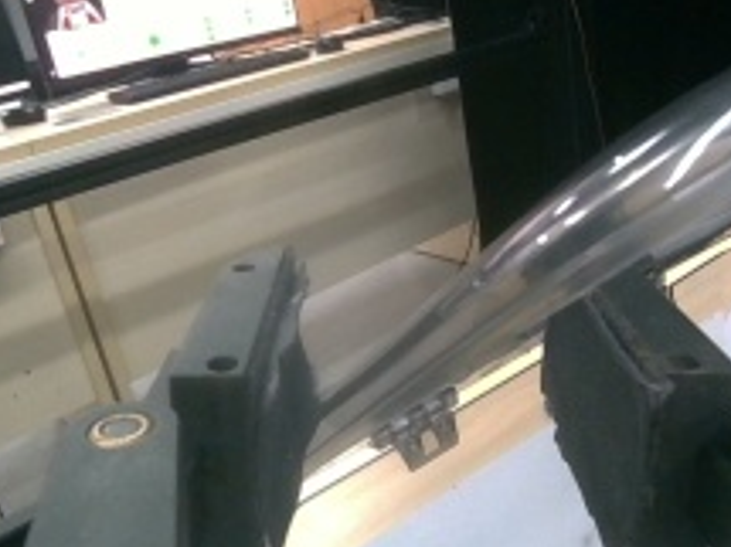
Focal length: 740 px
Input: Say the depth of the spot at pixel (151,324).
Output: approximately 4.7 feet
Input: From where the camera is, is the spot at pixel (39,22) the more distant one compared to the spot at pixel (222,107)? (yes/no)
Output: yes
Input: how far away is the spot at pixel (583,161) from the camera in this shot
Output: approximately 4.6 feet
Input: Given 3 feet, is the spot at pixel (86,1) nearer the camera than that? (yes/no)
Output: no
